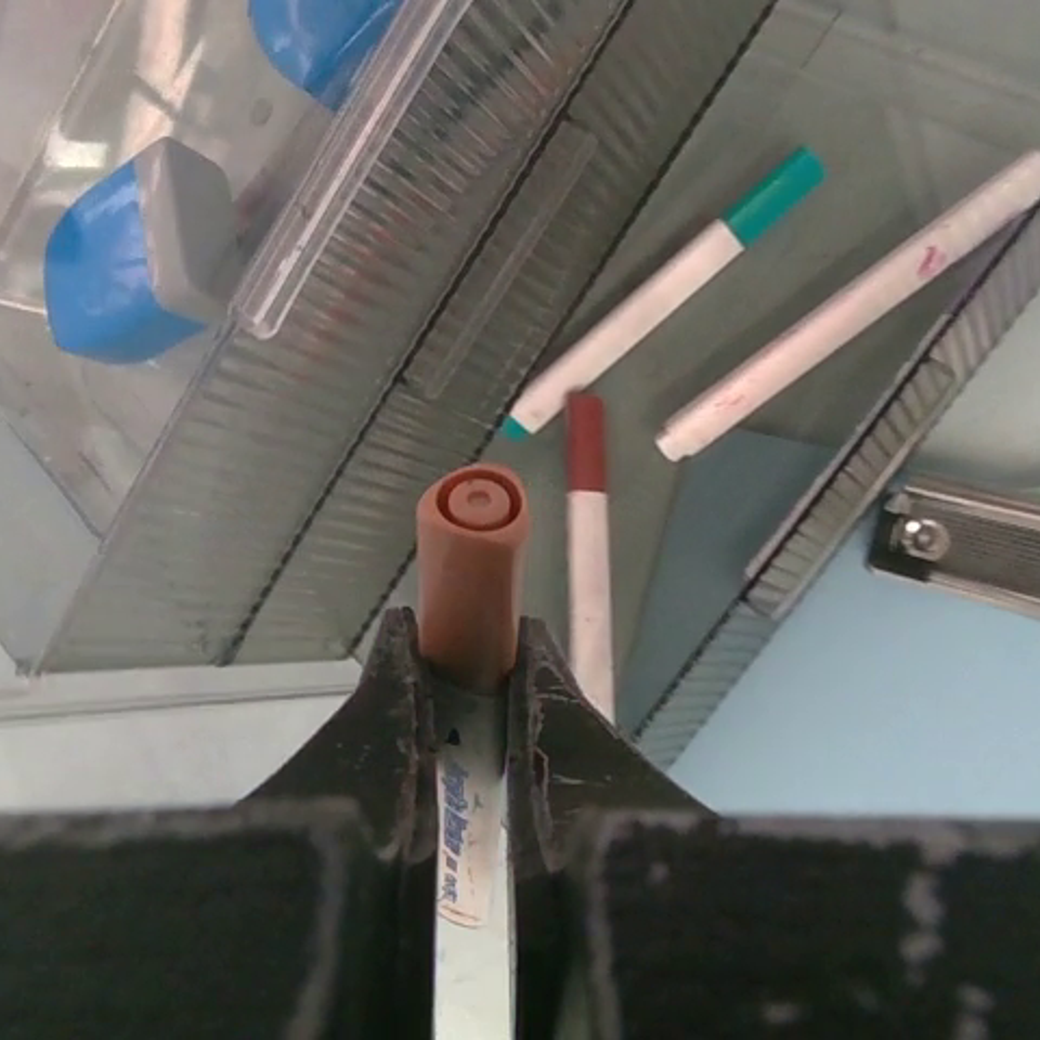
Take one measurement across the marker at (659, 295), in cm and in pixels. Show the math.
True size ≈ 12.2 cm
Endpoints: (505, 431), (816, 159)
Size in the image = √((816 - 505)² + (431 - 159)²) = 413 px
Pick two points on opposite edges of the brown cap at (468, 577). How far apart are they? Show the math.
True size ≈ 1.2 cm
Endpoints: (419, 577), (518, 577)
Size in the image = 518 - 419 = 99 px
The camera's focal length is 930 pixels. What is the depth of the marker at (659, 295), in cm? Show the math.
Depth = focal length · true size / size in the image = 930 · 12.2 / 413 = 27.5 cm
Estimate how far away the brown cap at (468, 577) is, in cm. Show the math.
Depth = focal length · true size / size in the image = 930 · 1.2 / 99 = 11.3 cm
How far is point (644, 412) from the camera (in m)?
0.29
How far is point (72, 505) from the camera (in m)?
0.26
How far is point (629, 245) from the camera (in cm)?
28.7
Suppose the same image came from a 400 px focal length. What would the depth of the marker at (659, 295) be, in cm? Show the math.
Depth = focal length · true size / size in the image = 400 · 12.2 / 413 = 11.8 cm
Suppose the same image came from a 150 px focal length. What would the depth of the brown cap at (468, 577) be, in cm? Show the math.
Depth = focal length · true size / size in the image = 150 · 1.2 / 99 = 1.8 cm
